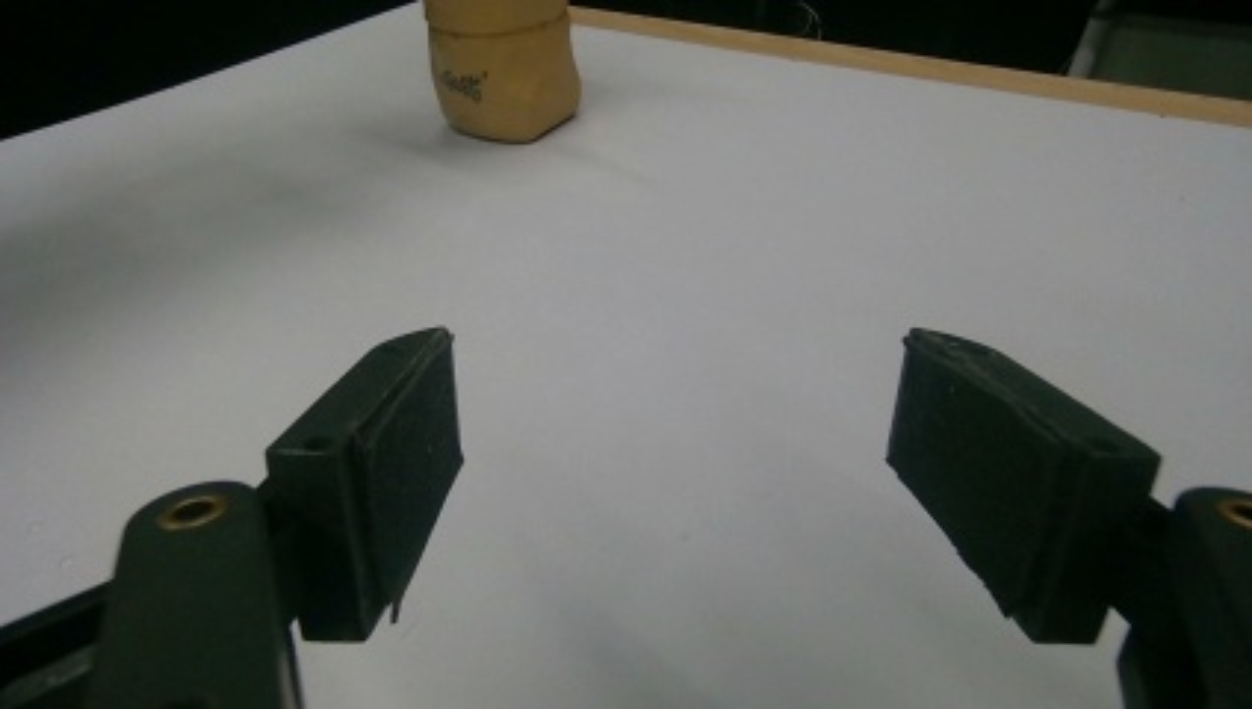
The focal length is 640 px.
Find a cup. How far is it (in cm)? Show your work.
Pixel: (500, 72)
Endpoints: (432, 72), (577, 72)
Size in pixels = 577 - 432 = 145 px
Actual size ≈ 7.9 cm
Distance = focal length × actual size / size in pixels = 640 × 7.9 / 145 = 34.9 cm
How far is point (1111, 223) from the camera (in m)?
0.250
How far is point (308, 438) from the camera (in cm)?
6.9
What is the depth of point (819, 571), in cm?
15.6
